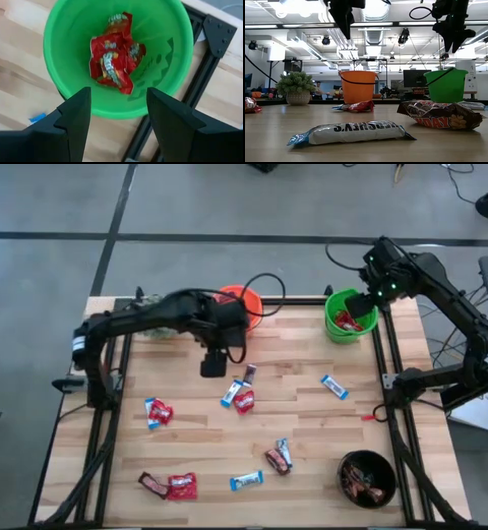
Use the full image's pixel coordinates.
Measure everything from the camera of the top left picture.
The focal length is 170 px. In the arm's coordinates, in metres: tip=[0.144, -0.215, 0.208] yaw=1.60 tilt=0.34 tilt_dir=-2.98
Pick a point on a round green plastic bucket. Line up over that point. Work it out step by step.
Round green plastic bucket: at (59, 43)
Spot straight below the gripper: (119, 79)
Error right in the image ≈ -0.075 m
Error up in the image ≈ 0.047 m
Image right, in the arm's axes = (cos(yaw), sin(yaw)) = (cos(1.60), sin(1.60)) = (-0.029, 1.000)
Image up, in the arm's axes = (-sin(yaw), cos(yaw)) = (-1.000, -0.029)
Move = error right × image right + error up × image up = -0.075 × (-0.029, 1.000) + 0.047 × (-1.000, -0.029) = (-0.045, -0.076) m
Target = tip + move = (0.144, -0.215) + (-0.045, -0.076) = (0.099, -0.291) m
Length of the move = √((-0.045)² + (-0.076)²) = 0.088 m
Lined up before the move (within 0.02 m)? 0.088 ≥ 0.02, so no
